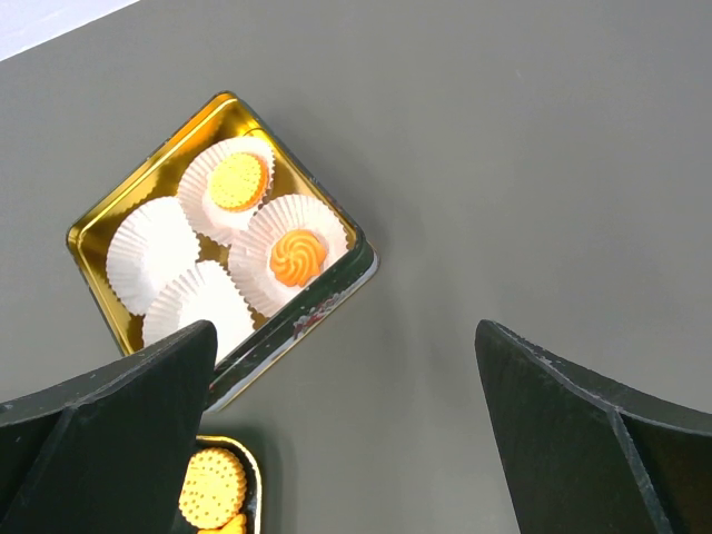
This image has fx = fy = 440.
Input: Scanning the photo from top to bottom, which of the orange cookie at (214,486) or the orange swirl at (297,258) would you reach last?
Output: the orange cookie
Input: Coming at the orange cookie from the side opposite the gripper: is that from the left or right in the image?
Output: left
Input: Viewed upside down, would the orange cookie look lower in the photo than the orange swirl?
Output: no
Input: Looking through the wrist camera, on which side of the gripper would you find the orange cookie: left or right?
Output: left
